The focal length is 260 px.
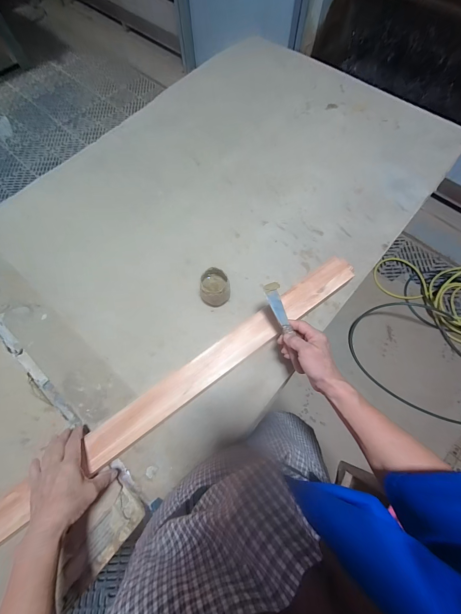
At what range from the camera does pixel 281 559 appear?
0.178 metres

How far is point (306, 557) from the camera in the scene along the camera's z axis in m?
0.174

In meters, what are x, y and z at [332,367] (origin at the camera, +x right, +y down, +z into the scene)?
(0.153, 0.091, 0.392)

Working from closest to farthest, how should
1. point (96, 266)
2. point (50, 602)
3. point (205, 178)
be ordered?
point (50, 602), point (96, 266), point (205, 178)

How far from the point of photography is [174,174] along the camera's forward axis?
0.726 metres

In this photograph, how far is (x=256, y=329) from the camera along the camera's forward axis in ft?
1.685

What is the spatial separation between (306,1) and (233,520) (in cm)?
203.3

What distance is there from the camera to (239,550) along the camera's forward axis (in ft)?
0.672

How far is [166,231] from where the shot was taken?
2.118 feet

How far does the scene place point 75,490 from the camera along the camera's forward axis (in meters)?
0.369

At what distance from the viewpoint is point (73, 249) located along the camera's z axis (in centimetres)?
62.4

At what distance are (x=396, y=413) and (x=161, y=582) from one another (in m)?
1.292

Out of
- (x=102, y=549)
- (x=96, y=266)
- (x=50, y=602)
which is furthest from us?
(x=96, y=266)

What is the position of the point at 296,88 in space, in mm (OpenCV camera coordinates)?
(213, -701, 838)

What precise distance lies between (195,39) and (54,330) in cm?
244.6

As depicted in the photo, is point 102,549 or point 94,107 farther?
point 94,107

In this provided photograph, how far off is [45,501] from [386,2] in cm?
232.4

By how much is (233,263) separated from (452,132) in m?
0.750

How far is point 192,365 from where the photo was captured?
490mm

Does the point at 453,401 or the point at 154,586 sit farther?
the point at 453,401

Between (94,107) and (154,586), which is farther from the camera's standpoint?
(94,107)

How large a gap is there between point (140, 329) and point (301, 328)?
1.092ft

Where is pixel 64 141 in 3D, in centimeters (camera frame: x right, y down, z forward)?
(-126.2, -126.0, 197.9)
